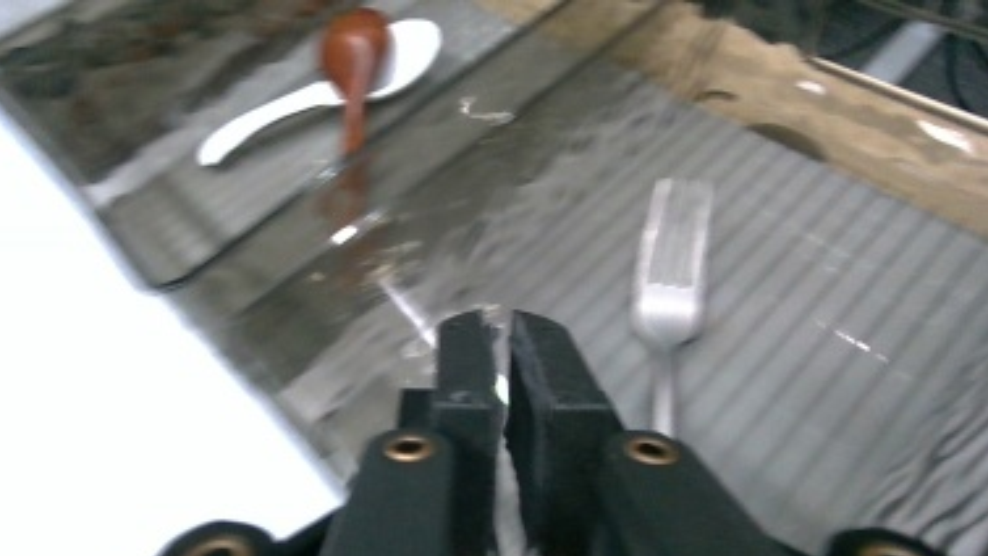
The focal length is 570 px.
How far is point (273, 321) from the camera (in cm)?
19.4
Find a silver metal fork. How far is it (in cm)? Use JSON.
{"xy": [669, 279], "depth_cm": 22.0}
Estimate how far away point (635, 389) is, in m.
0.205
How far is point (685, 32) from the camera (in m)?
0.243
